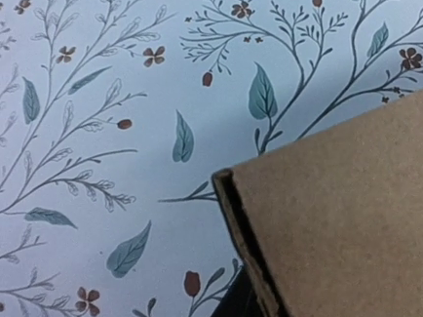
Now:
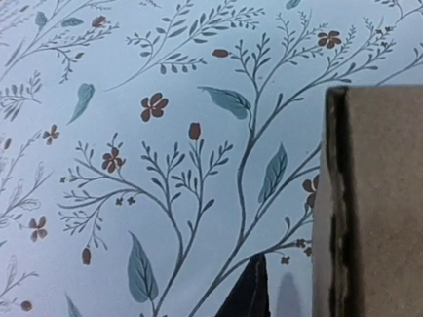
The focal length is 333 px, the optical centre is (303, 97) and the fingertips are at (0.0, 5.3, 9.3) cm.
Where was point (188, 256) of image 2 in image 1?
[307, 86]
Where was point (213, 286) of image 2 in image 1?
[326, 111]
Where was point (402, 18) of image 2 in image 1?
out of view
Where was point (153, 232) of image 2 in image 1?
[278, 65]
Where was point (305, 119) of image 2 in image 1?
[401, 11]
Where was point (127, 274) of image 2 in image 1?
[248, 95]
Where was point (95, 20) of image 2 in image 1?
out of view
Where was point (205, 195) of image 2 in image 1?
[325, 44]
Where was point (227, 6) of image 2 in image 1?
out of view
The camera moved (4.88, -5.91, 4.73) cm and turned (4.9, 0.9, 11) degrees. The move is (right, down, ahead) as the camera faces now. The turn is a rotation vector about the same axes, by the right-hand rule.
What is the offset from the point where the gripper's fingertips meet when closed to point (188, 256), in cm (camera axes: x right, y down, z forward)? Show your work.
In image 1: (307, 86)
Lens distortion: too large to triangulate
Depth by eye ≈ 12.5 cm
Right of the camera ≈ -4.9 cm
Down from the camera ≈ 6.7 cm
Offset = (right, down, depth) - fingertips = (-4.9, 6.7, 12.5) - (0.0, 5.3, 9.3) = (-4.9, 1.4, 3.2) cm
Between the fingers? no
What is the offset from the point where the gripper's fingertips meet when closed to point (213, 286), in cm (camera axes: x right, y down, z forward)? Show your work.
In image 1: (326, 111)
Lens distortion: too large to triangulate
Depth by eye ≈ 11.9 cm
Right of the camera ≈ -3.7 cm
Down from the camera ≈ 7.8 cm
Offset = (right, down, depth) - fingertips = (-3.7, 7.8, 11.9) - (0.0, 5.3, 9.3) = (-3.7, 2.5, 2.6) cm
Between the fingers? no
